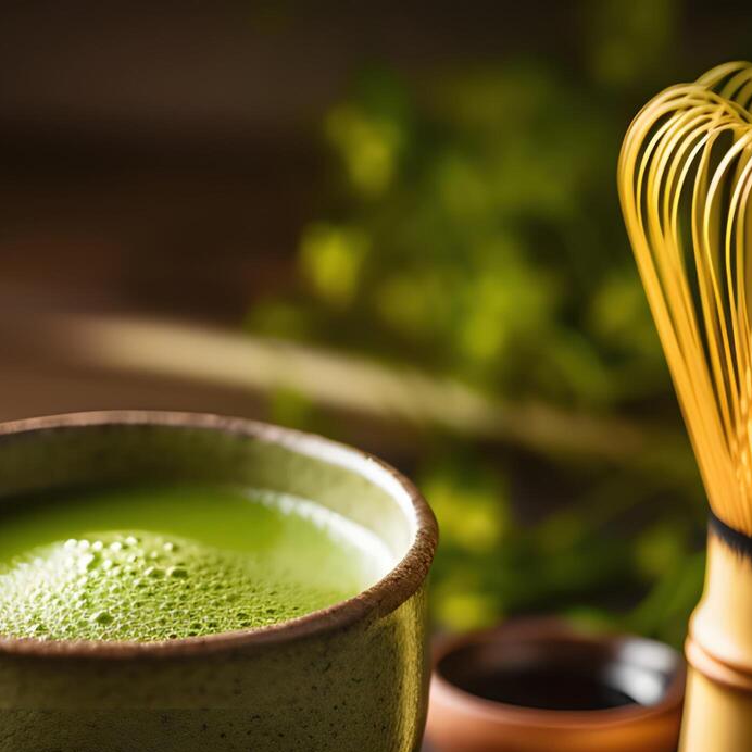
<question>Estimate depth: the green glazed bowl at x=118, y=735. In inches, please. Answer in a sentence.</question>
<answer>The depth of the green glazed bowl at x=118, y=735 is 12.0 in.</answer>
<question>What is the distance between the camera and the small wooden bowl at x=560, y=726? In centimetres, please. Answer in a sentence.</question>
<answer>In this image, the depth of the small wooden bowl at x=560, y=726 is roughly 38.6 cm.</answer>
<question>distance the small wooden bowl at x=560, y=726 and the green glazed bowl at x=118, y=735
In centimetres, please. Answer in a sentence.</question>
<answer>The vector from the small wooden bowl at x=560, y=726 to the green glazed bowl at x=118, y=735 has a length of 10.4 cm.</answer>
